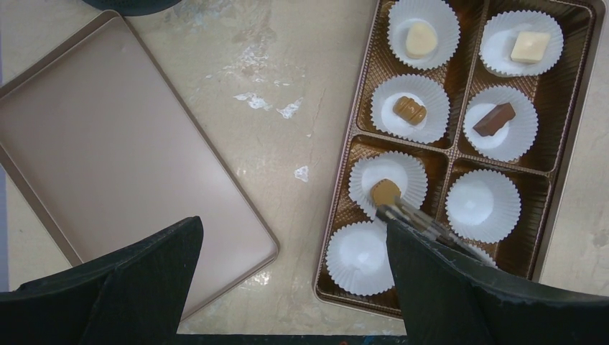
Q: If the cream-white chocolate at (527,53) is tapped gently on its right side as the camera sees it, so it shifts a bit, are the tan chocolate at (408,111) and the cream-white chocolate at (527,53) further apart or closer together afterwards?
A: closer together
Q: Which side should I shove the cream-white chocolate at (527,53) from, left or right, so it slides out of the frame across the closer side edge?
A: left
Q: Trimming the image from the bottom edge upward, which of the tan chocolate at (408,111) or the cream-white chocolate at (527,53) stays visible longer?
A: the cream-white chocolate
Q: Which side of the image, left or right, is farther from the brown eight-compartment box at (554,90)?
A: left
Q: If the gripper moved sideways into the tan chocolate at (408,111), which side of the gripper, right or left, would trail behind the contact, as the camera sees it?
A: left
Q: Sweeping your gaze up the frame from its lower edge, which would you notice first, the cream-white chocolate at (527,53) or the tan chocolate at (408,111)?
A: the tan chocolate
